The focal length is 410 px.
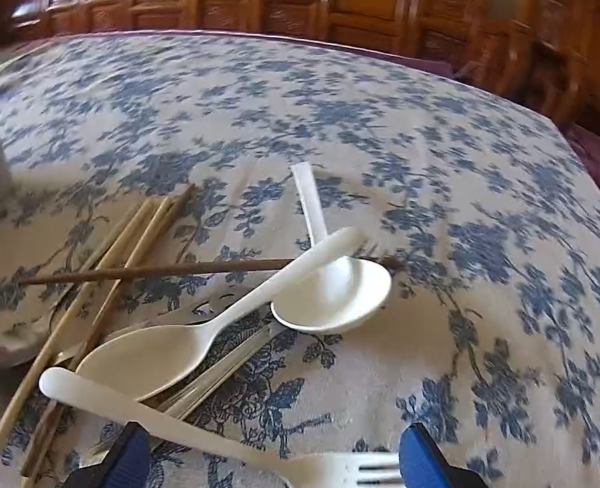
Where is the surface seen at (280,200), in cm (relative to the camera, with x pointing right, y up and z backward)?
(-1.2, 2.9, -27.0)

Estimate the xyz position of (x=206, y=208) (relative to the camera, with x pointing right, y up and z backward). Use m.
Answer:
(-0.059, 0.024, -0.257)

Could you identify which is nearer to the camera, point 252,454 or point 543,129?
point 252,454

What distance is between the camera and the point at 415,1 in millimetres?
1062

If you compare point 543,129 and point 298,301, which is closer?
point 298,301

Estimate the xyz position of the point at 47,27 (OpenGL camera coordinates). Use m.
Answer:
(-1.015, 0.986, -1.313)

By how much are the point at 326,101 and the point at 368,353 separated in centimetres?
31.9

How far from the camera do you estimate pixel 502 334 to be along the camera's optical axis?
0.20m

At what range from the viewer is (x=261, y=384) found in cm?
16.6

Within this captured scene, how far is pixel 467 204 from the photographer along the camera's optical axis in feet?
0.99

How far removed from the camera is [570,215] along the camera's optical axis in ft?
1.08

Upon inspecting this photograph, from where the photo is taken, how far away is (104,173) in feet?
0.93

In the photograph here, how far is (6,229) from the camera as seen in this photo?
8.98 inches

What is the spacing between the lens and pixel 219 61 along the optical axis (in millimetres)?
521

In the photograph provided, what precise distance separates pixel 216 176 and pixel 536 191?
293 mm

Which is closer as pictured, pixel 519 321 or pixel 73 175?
pixel 519 321

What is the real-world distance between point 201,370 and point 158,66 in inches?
18.52

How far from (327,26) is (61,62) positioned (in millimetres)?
857

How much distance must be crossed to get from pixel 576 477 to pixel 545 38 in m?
1.32

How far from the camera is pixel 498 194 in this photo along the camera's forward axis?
1.069ft

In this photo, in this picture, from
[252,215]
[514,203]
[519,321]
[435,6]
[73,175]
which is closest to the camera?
[519,321]

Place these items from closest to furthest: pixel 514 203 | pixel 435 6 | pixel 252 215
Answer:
pixel 252 215 < pixel 514 203 < pixel 435 6

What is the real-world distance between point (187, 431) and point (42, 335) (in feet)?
0.31
